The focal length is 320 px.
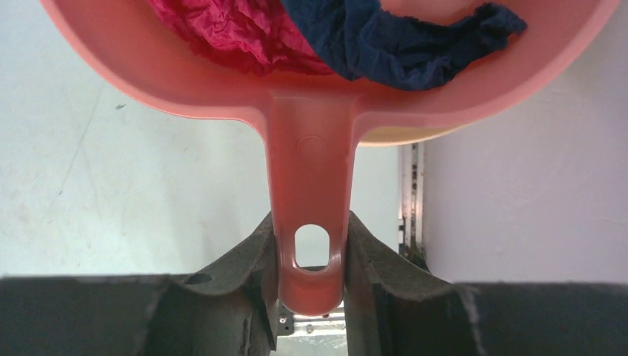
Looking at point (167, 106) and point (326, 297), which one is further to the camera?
point (326, 297)

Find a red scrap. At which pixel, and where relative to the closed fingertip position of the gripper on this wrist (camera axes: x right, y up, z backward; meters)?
[229, 30], offset (-0.025, 0.063, 0.050)

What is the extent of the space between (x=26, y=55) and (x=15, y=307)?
1.714 ft

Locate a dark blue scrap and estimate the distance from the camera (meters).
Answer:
(385, 36), 0.093 meters

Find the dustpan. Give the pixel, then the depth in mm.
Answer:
(223, 85), 101 mm

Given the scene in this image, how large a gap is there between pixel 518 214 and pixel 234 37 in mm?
250

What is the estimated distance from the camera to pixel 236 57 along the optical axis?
0.347 ft

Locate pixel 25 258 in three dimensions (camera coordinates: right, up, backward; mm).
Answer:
(-436, -120, -474)

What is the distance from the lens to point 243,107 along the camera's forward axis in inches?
3.60

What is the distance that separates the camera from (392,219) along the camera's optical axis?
0.458 metres

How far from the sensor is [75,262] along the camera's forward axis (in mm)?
476

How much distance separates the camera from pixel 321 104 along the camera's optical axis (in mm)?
92

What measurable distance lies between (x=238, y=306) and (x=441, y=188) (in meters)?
0.390

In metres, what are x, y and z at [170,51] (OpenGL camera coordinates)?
(-0.047, 0.041, -0.103)

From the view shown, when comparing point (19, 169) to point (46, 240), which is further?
point (46, 240)

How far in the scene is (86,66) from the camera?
40.1 centimetres

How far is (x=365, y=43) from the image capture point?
0.291 feet

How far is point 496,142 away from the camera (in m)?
0.274

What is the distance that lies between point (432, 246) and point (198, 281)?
431mm

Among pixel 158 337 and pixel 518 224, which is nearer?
pixel 158 337
